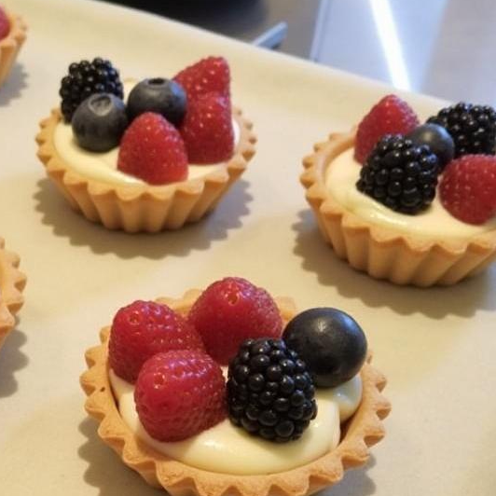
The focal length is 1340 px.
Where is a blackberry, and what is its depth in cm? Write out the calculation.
Pixel: (270, 391)
Edge pixels: (250, 338), (290, 440)
Apparent size = √((290 − 250)² + (440 − 338)²) = 110 px
Actual size ≈ 2.1 cm
Depth = focal length × actual size ÷ apparent size = 1340 × 2.1 ÷ 110 = 25.6 cm
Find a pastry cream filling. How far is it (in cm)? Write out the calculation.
Pixel: (245, 445)
Edge pixels: (135, 435), (338, 432)
Apparent size = √((338 − 135)² + (435 − 432)²) = 203 px
Actual size ≈ 4.0 cm
Depth = focal length × actual size ÷ apparent size = 1340 × 4.0 ÷ 203 = 26.4 cm
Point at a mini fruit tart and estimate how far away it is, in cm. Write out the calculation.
Pixel: (234, 394)
Edge pixels: (80, 378), (388, 411)
Apparent size = √((388 − 80)² + (411 − 378)²) = 310 px
Actual size ≈ 6.1 cm
Depth = focal length × actual size ÷ apparent size = 1340 × 6.1 ÷ 310 = 26.4 cm
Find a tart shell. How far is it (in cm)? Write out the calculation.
Pixel: (231, 483)
Edge pixels: (89, 413), (365, 458)
Apparent size = √((365 − 89)² + (458 − 413)²) = 280 px
Actual size ≈ 5.5 cm
Depth = focal length × actual size ÷ apparent size = 1340 × 5.5 ÷ 280 = 26.3 cm
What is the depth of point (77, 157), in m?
0.333
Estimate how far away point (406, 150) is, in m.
0.300
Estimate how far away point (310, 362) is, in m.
0.265
